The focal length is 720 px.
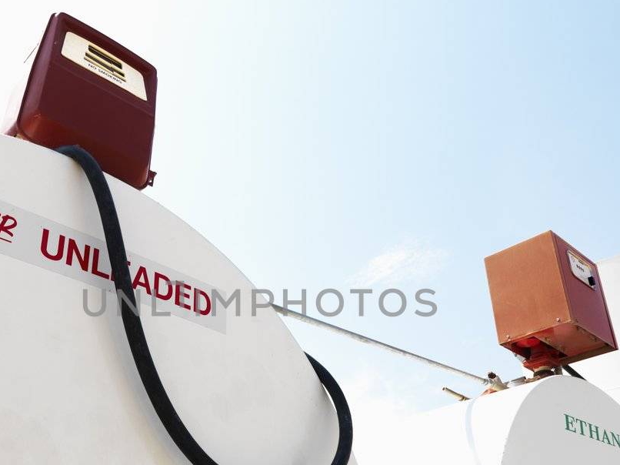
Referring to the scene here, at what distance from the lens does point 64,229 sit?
1135mm

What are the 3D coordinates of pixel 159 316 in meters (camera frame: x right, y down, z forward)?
(-0.25, 0.14, 1.18)

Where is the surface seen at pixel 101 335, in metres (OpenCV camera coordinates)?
(-0.32, 0.16, 1.07)

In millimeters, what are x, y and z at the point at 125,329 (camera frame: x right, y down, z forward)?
(-274, 143, 1037)

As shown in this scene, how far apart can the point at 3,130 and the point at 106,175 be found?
0.29 meters

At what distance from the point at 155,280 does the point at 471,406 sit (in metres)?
1.16

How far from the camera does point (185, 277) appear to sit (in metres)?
1.27

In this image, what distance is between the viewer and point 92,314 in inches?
42.5

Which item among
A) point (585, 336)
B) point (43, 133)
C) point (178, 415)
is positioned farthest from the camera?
point (585, 336)

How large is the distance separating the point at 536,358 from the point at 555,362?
0.07 m

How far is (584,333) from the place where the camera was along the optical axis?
250 cm

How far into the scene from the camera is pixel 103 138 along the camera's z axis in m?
1.37

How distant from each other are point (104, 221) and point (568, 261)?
1.92 metres

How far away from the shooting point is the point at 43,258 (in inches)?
42.3

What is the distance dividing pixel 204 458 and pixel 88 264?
367 millimetres

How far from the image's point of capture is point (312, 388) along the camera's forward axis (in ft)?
4.58

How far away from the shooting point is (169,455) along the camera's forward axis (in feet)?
3.42

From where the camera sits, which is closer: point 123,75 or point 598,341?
point 123,75

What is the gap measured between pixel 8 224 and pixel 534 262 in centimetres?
197

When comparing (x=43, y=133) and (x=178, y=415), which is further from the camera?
(x=43, y=133)

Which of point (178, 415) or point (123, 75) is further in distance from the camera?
point (123, 75)

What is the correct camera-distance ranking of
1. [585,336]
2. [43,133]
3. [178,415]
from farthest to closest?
[585,336] → [43,133] → [178,415]

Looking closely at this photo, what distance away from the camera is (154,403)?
997 millimetres
